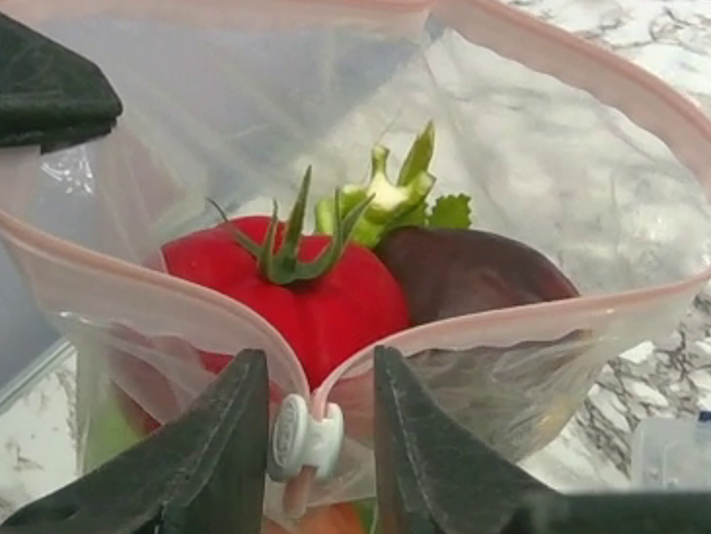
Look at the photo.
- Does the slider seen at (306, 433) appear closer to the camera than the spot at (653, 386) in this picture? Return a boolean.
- true
